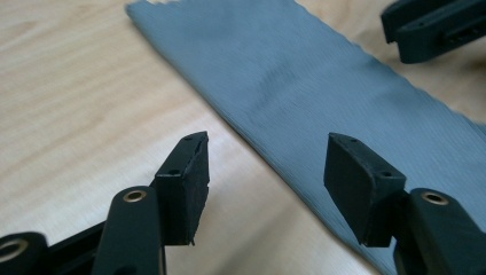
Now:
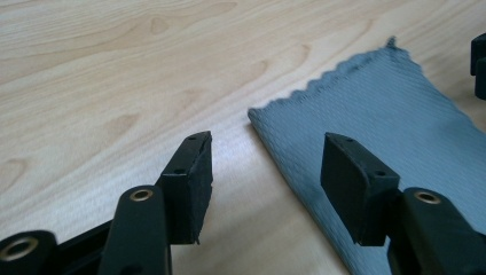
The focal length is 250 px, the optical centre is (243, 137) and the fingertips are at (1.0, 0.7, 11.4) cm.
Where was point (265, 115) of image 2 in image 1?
[144, 12]
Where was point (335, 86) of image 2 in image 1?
out of view
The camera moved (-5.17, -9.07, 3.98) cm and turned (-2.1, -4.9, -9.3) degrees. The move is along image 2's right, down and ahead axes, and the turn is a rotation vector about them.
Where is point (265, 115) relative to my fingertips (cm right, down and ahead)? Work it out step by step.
In image 1: (144, 12)
Lens distortion: small
Without the rotation = (144, 12) rotated by (2.1, 4.9, 9.3) degrees = (188, -9)
Disparity in y = -9 − 115 = -124 px
Pixels from centre = -9 − 137 = -146 px
Depth = (focal length × move down − pixels from centre × move ahead) ÷ disparity = (250 × (-9.07) − (-146) × 3.98) ÷ (-124) = (-2267.5 − (-581.08)) ÷ (-124) = -1686.42 ÷ (-124) = 13.6 cm
Right of the camera = (x − centre x) × depth ÷ focal length = (265 − 243) × 13.6 ÷ 250 = 1.2 cm
Down from the camera = (y − centre y) × depth ÷ focal length = (115 − 137) × 13.6 ÷ 250 = -1.2 cm
From the fingertips = (right, down, depth) − fingertips = (1.2, -1.2, 13.6) − (1.0, 0.7, 11.4) = (0.2, -1.9, 2.2) cm
If I closed now, would that point be between the fingertips? no
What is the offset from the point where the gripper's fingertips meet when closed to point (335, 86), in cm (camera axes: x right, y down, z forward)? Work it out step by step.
In image 1: out of view, so can't triangulate
Depth ≈ 15.4 cm
Right of the camera = (x − centre x) × depth ÷ focal length = (335 − 243) × 15.4 ÷ 250 = 5.7 cm
Down from the camera = (y − centre y) × depth ÷ focal length = (86 − 137) × 15.4 ÷ 250 = -3.1 cm
From the fingertips = (right, down, depth) − fingertips = (5.7, -3.1, 15.4) − (1.0, 0.7, 11.4) = (4.7, -3.8, 4.0) cm
If I closed now, would that point be between the fingertips? no
